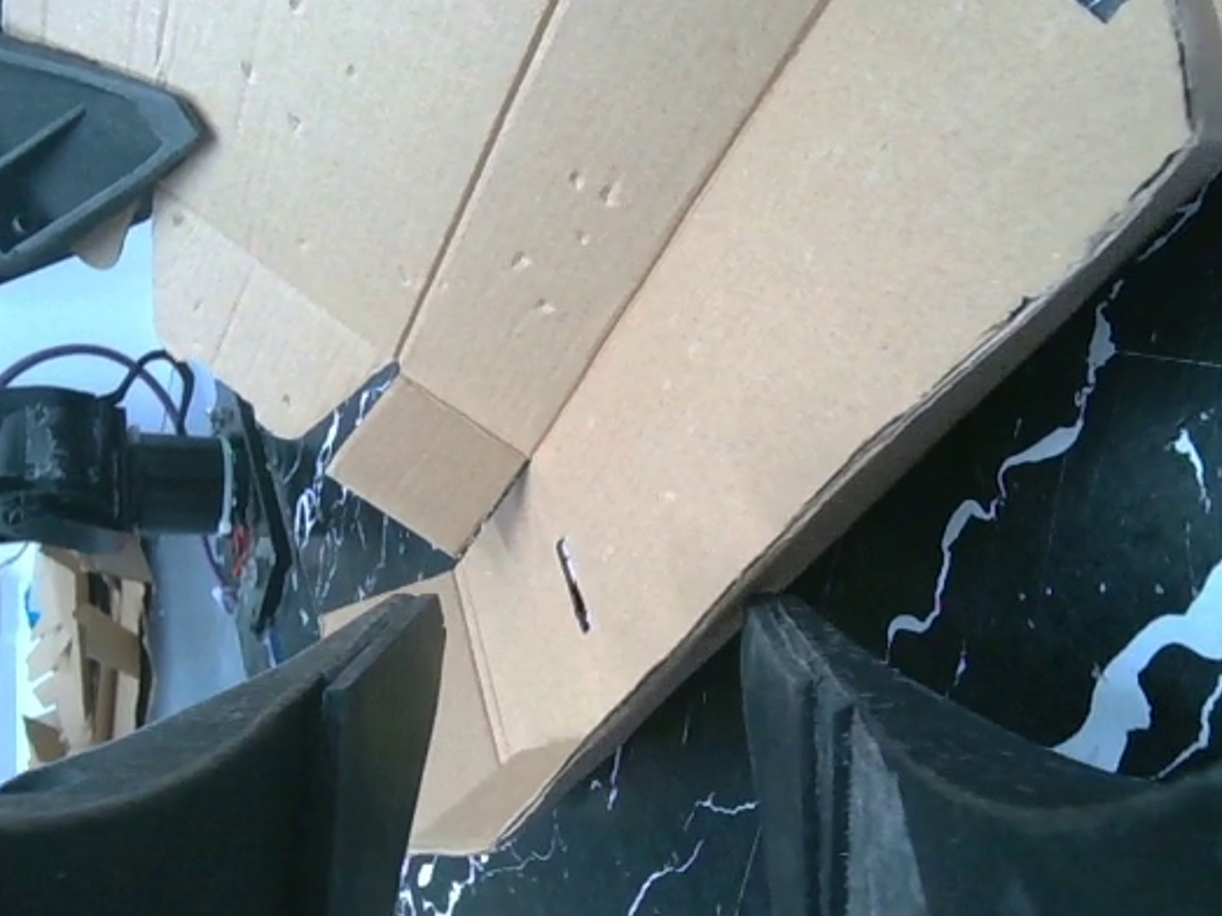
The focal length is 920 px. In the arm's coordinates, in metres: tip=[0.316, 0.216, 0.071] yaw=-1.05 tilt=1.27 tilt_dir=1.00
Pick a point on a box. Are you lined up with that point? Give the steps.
Box: pixel (692, 225)
Spot straight below the gripper: (821, 615)
Offset right in the picture ≈ -0.031 m
Offset up in the picture ≈ 0.090 m
Picture right, in the arm's axes = (cos(yaw), sin(yaw)) = (cos(-1.05), sin(-1.05)) = (0.498, -0.867)
Picture up, in the arm's axes = (-sin(yaw), cos(yaw)) = (0.867, 0.498)
Move = offset right × picture right + offset up × picture up = -0.031 × (0.498, -0.867) + 0.090 × (0.867, 0.498) = (0.063, 0.072) m
New position = tip + move = (0.316, 0.216) + (0.063, 0.072) = (0.379, 0.288) m
Length of the move = √(0.063² + 0.072²) = 0.096 m
Lined up (within 0.02 m)? 0.096 ≥ 0.02, so no
